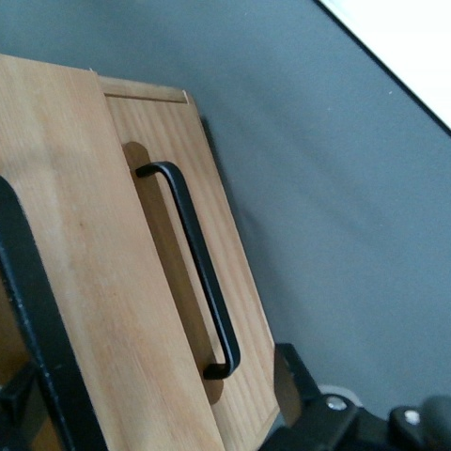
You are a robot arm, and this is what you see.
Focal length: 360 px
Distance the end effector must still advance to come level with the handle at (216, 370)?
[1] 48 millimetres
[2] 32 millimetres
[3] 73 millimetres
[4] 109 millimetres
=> 4
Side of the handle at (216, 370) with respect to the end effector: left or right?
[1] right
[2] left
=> 1
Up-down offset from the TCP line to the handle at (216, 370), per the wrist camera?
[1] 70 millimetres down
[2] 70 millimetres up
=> 1
